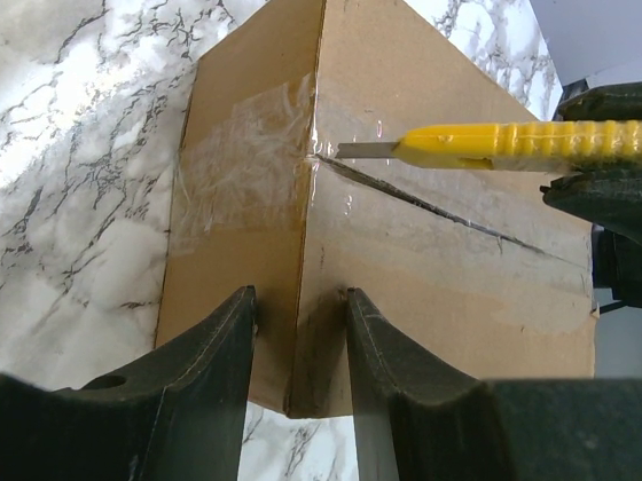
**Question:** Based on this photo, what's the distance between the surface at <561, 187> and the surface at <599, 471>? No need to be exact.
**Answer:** Around 3 inches.

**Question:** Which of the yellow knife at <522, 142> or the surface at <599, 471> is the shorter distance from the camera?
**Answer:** Closer: the surface at <599, 471>

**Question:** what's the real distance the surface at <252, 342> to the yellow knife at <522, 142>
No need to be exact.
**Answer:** That's roughly 4 inches.

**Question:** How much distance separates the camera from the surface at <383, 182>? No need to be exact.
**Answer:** The camera is 7 inches from the surface at <383, 182>.

